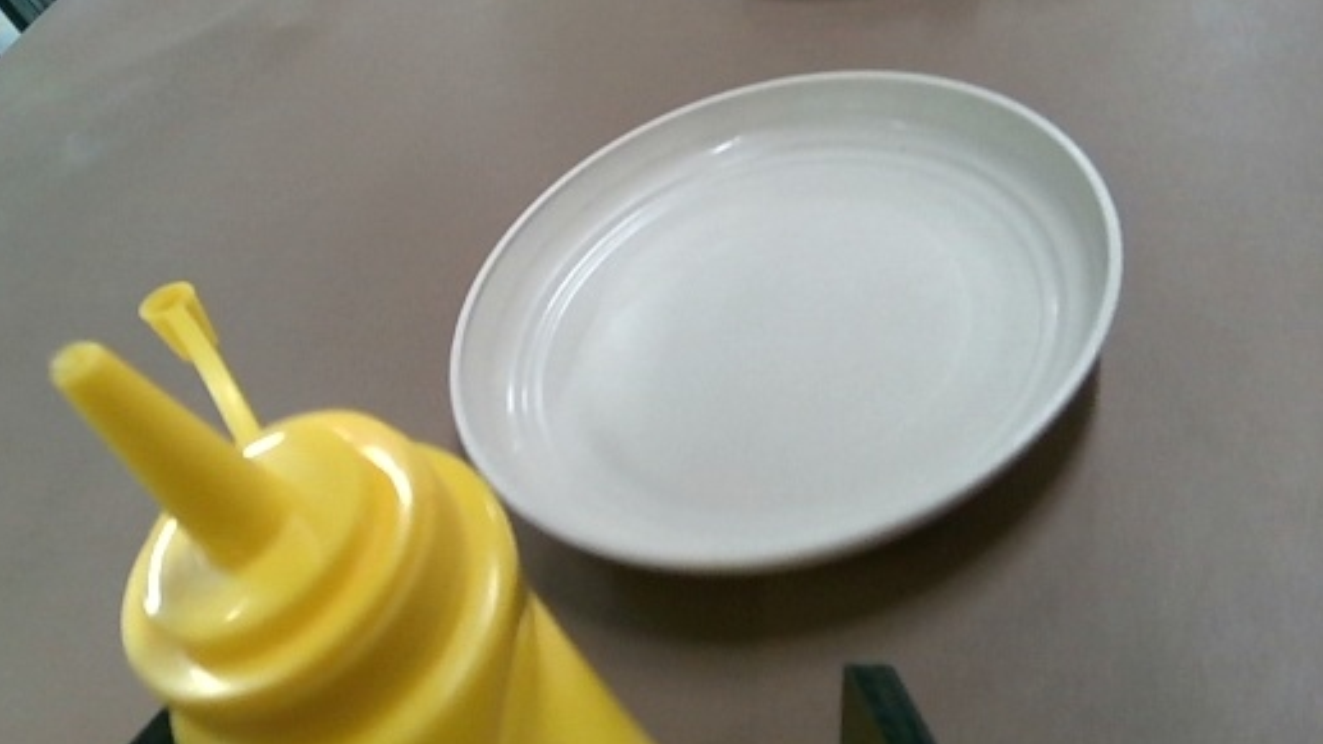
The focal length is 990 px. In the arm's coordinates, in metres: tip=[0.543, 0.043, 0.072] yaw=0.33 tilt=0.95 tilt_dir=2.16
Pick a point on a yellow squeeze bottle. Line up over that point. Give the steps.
Yellow squeeze bottle: pixel (367, 678)
Spot straight below the gripper: (560, 684)
Error right in the image ≈ 0.002 m
Error up in the image ≈ -0.026 m
Image right, in the arm's axes = (cos(yaw), sin(yaw)) = (cos(0.33), sin(0.33)) = (0.946, 0.324)
Image up, in the arm's axes = (-sin(yaw), cos(yaw)) = (-0.324, 0.946)
Move = error right * image right + error up * image up = 0.002 * (0.946, 0.324) + (-0.026) * (-0.324, 0.946) = (0.010, -0.024) m
Goal = tip + move = (0.543, 0.043) + (0.010, -0.024) = (0.553, 0.019) m
Distance to move = sqrt(0.010^2 + (-0.024)^2) = 0.026 m
Lined up before moving (within 0.02 m)? 0.026 >= 0.02, so no
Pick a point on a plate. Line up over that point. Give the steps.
Plate: pixel (799, 308)
Spot straight below the gripper: (560, 684)
Error right in the image ≈ 0.044 m
Error up in the image ≈ 0.149 m
Image right, in the arm's axes = (cos(yaw), sin(yaw)) = (cos(0.33), sin(0.33)) = (0.946, 0.324)
Image up, in the arm's axes = (-sin(yaw), cos(yaw)) = (-0.324, 0.946)
Move = error right * image right + error up * image up = 0.044 * (0.946, 0.324) + 0.149 * (-0.324, 0.946) = (-0.007, 0.155) m
Goal = tip + move = (0.543, 0.043) + (-0.007, 0.155) = (0.536, 0.198) m
Distance to move = sqrt((-0.007)^2 + 0.155^2) = 0.155 m
Lined up before moving (within 0.02 m)? 0.155 >= 0.02, so no
